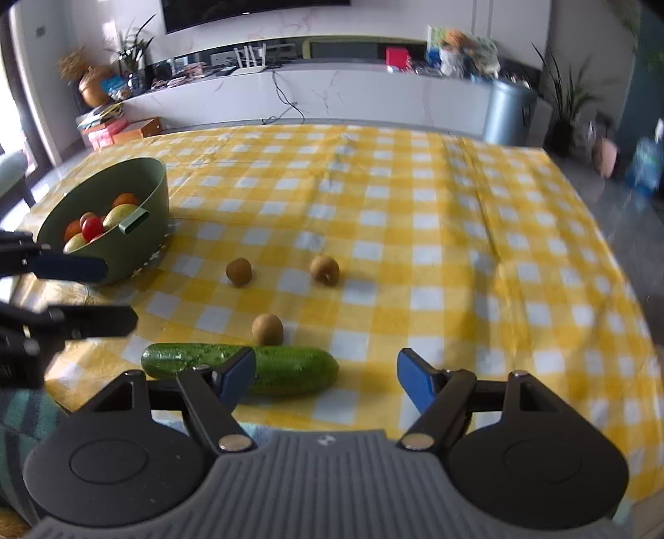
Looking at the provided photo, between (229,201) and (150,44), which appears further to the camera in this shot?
(150,44)

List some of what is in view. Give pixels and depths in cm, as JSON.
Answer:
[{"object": "cucumber", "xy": [289, 370], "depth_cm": 20.5}]

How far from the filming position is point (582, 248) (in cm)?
31.3

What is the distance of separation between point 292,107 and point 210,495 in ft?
6.077

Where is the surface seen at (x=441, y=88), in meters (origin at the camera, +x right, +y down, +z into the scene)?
(0.605, -1.017, 1.352)

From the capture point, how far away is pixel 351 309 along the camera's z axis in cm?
27.4

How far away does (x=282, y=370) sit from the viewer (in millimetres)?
204

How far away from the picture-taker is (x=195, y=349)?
212 mm

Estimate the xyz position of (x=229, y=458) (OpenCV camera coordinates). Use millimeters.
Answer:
(-19, 34, 50)

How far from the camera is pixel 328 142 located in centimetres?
49.7

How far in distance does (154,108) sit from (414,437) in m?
2.306

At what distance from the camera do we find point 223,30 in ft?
4.651

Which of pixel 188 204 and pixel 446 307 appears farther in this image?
pixel 188 204

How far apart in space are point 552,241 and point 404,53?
1.600m

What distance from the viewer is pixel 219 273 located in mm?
309

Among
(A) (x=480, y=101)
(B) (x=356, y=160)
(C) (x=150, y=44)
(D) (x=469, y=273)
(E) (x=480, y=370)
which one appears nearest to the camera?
(E) (x=480, y=370)

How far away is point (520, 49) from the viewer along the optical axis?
46.92 inches

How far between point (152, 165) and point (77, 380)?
0.278 m
